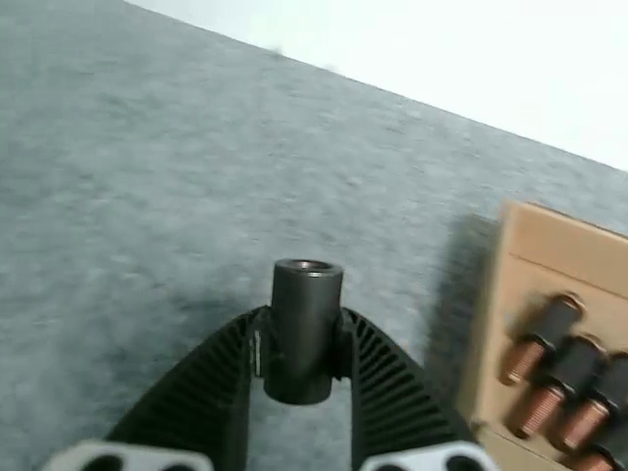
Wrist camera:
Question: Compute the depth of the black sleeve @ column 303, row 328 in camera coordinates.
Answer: Approximately 11.8 cm.

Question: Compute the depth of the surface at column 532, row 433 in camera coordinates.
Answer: Approximately 20.5 cm.

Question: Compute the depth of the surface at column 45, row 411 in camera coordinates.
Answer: Approximately 18.7 cm.

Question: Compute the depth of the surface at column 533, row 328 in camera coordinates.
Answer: Approximately 24.4 cm.

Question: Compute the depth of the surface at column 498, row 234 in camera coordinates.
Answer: Approximately 26.9 cm.

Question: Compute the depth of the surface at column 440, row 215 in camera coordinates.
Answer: Approximately 32.1 cm.

